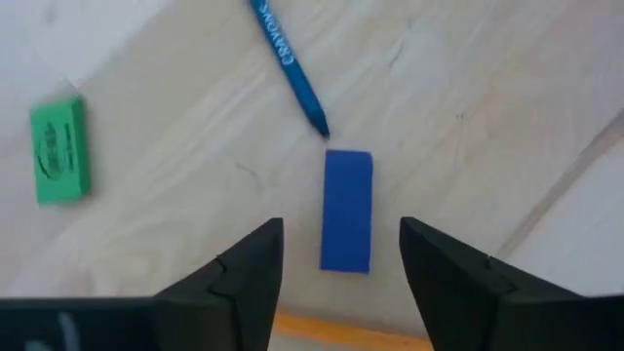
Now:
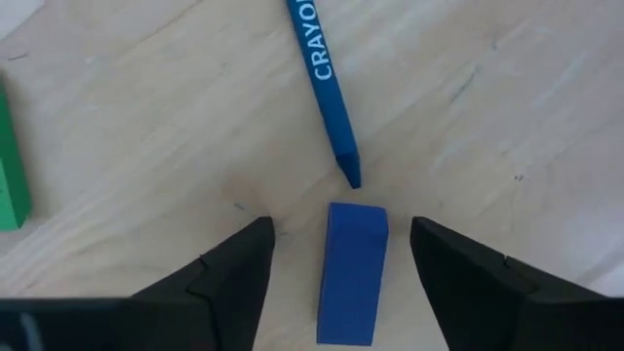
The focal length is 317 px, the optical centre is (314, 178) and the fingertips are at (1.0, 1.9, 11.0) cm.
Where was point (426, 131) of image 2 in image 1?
[375, 92]
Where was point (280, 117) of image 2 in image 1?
[263, 99]
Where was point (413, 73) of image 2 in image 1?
[356, 55]
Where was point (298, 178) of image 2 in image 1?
[283, 139]
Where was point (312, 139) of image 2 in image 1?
[289, 110]
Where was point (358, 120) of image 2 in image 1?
[321, 92]
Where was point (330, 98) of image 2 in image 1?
[295, 77]
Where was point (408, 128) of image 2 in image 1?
[360, 92]
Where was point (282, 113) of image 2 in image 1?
[264, 96]
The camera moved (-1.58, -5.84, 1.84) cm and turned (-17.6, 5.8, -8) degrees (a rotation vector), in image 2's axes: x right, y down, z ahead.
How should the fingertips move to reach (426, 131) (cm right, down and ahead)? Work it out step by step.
Match in image 1: (375, 92)
Lens distortion: small
Without the rotation = (375, 92) rotated by (17.6, -5.8, 8) degrees = (368, -14)
Shift in y = -14 - 131 = -145 px
Pixels from centre = -14 - 178 = -192 px
Depth = (focal length * move down - pixels from centre * move ahead) / shift = (317 * (-5.84) - (-192) * 1.84) / (-145) = (-1851.28 - (-353.28)) / (-145) = -1498 / (-145) = 10.3 cm
Right of the camera = (x - centre x) * depth / focal length = (426 - 314) * 10.3 / 317 = 3.6 cm
Down from the camera = (y - centre y) * depth / focal length = (131 - 178) * 10.3 / 317 = -1.5 cm
From the fingertips = (right, down, depth) - fingertips = (3.6, -1.5, 10.3) - (1.0, 1.9, 11.0) = (2.6, -3.4, -0.7) cm
Between the fingers? no
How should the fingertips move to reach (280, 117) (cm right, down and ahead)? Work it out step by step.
Match in image 1: (263, 99)
Lens distortion: small
Without the rotation = (263, 99) rotated by (17.6, -5.8, 8) degrees = (240, -30)
Shift in y = -30 - 117 = -147 px
Pixels from centre = -30 - 178 = -208 px
Depth = (focal length * move down - pixels from centre * move ahead) / shift = (317 * (-5.84) - (-208) * 1.84) / (-147) = (-1851.28 - (-382.72)) / (-147) = -1468.56 / (-147) = 10.0 cm
Right of the camera = (x - centre x) * depth / focal length = (280 - 314) * 10.0 / 317 = -1.1 cm
Down from the camera = (y - centre y) * depth / focal length = (117 - 178) * 10.0 / 317 = -1.9 cm
From the fingertips = (right, down, depth) - fingertips = (-1.1, -1.9, 10.0) - (1.0, 1.9, 11.0) = (-2.1, -3.8, -1.0) cm
Between the fingers? no
